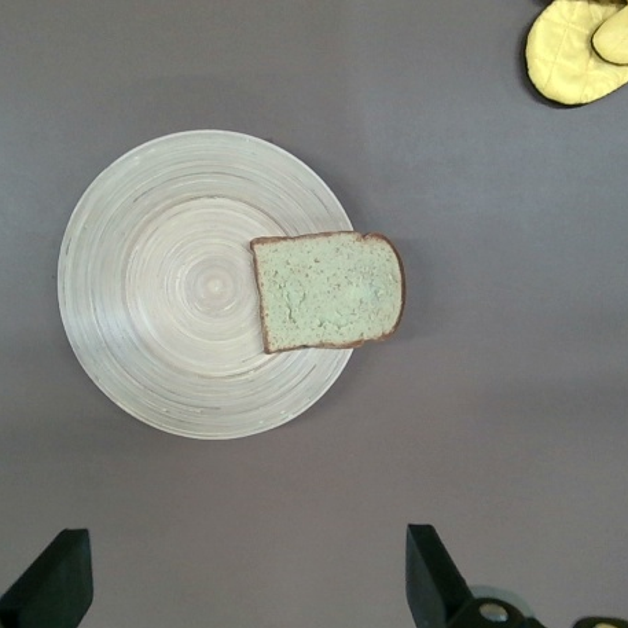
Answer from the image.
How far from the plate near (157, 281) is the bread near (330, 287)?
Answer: 18.0 centimeters.
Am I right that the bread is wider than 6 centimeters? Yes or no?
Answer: Yes.
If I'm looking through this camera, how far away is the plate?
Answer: 54.8 centimeters.
